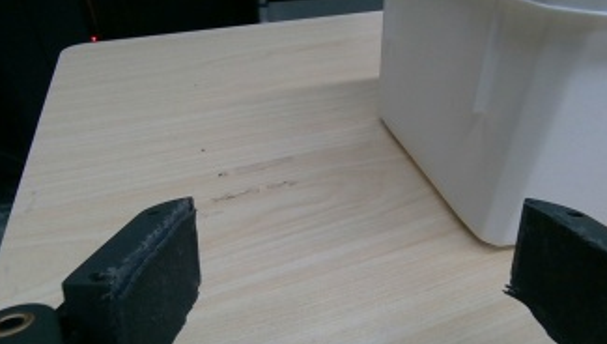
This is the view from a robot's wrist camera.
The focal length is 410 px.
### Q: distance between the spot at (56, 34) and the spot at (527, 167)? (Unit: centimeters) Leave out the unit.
119.4

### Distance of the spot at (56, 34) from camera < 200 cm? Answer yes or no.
Yes.

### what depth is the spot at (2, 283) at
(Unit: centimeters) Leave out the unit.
20.1

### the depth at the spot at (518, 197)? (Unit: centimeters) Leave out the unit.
18.0

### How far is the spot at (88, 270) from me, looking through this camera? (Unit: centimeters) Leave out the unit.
6.9

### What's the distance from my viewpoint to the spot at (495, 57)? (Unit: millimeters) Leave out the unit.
166

